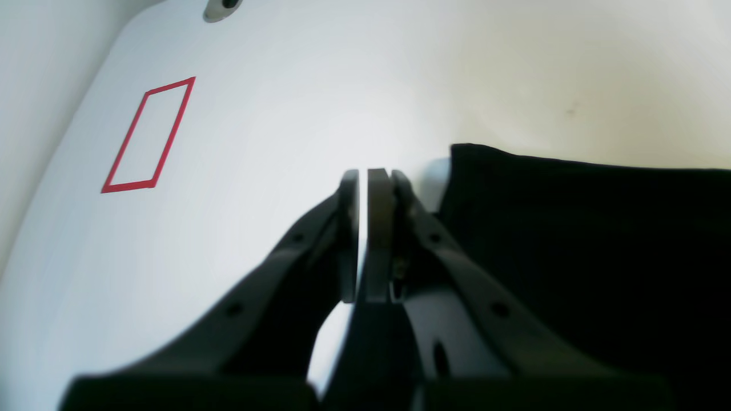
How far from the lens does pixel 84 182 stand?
41.0 centimetres

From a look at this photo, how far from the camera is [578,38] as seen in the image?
24.2cm

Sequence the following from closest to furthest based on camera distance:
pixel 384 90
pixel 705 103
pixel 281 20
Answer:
pixel 705 103 < pixel 384 90 < pixel 281 20

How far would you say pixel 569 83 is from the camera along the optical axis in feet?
0.749

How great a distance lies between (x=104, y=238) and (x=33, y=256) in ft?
0.444

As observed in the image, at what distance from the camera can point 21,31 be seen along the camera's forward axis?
42.7cm

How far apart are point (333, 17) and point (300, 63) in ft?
0.243

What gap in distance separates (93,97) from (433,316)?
65.7 centimetres

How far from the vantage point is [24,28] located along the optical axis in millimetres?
430

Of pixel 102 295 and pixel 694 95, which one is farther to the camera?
pixel 102 295

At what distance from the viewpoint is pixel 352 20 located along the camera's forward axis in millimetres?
357

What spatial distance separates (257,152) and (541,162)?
0.842 feet

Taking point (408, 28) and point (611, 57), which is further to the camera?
point (408, 28)

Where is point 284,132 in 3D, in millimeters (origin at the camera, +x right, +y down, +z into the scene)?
(-88, -77, 314)

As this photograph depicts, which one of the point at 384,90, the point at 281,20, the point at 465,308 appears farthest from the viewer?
the point at 281,20

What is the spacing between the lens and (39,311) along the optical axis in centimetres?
33.4

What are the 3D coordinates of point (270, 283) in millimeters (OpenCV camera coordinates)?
(-22, 17, 68)

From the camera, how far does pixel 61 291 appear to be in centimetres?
33.4

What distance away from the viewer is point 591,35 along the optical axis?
240 mm

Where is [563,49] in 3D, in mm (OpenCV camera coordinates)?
(151, -125, 243)

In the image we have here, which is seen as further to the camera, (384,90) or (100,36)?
(100,36)

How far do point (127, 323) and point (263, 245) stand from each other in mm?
152

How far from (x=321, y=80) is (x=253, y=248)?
0.189 metres
